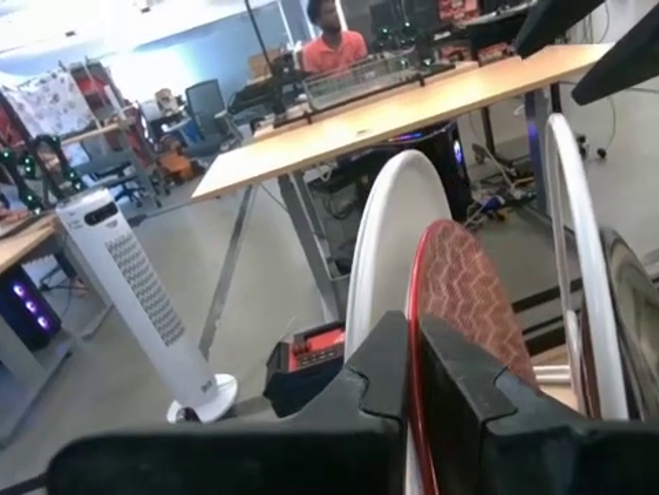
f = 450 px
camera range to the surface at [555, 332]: 0.37 meters
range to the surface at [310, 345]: 1.29 meters
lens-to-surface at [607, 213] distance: 2.10 meters
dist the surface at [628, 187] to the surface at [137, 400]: 2.69 meters
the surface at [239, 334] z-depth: 2.31 meters
